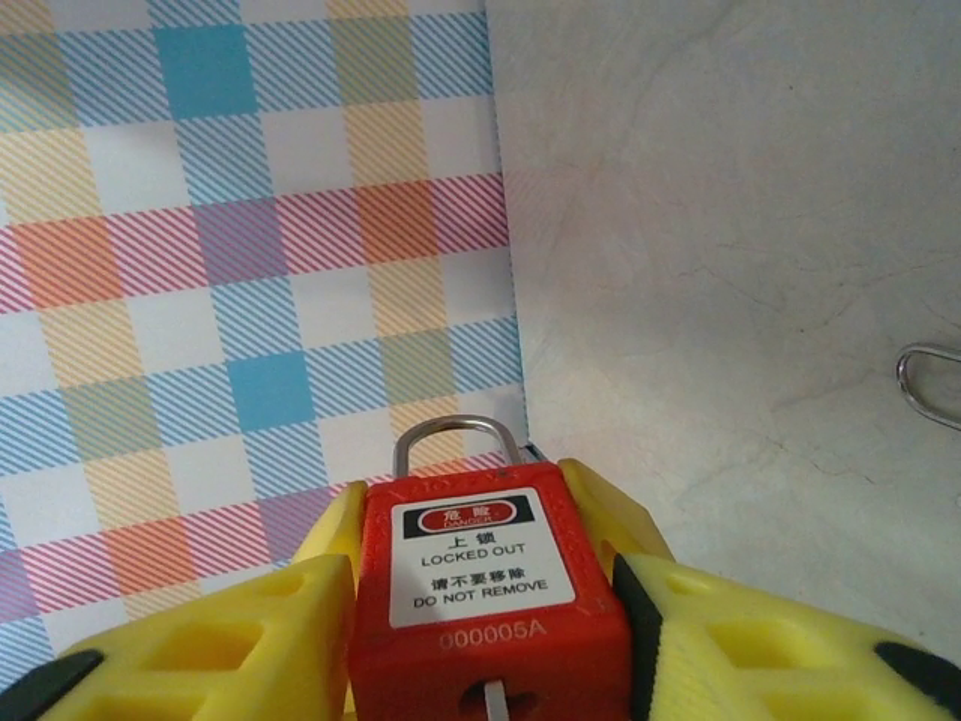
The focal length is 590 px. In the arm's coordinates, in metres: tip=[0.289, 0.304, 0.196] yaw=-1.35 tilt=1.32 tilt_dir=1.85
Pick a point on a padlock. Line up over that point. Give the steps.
Padlock: at (481, 601)
Spot straight below the gripper: (482, 585)
Offset right in the image ≈ 0.007 m
Offset up in the image ≈ 0.006 m, ignoring height (the point only appears below the landing spot because of the viewpoint)
Image right, in the arm's axes = (cos(yaw), sin(yaw)) = (cos(-1.35), sin(-1.35)) = (0.219, -0.976)
Image up, in the arm's axes = (-sin(yaw), cos(yaw)) = (0.976, 0.219)
Move = offset right × image right + offset up × image up = 0.007 × (0.219, -0.976) + 0.006 × (0.976, 0.219) = (0.007, -0.006) m
New position = tip + move = (0.289, 0.304) + (0.007, -0.006) = (0.296, 0.298) m
Distance to move = √(0.007² + (-0.006)²) = 0.009 m
Lined up already (within 0.02 m)? 0.009 < 0.02, so yes
